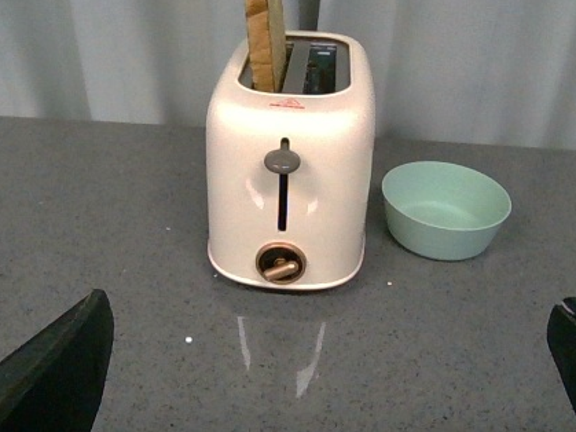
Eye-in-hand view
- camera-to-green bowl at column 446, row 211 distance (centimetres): 56.7
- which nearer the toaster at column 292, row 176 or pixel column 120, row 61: toaster at column 292, row 176
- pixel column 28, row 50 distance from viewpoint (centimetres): 69.3
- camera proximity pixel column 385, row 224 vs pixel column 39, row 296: pixel column 39, row 296
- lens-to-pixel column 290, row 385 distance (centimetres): 38.3
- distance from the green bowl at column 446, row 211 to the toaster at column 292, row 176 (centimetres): 24.6
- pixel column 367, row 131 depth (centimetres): 38.8
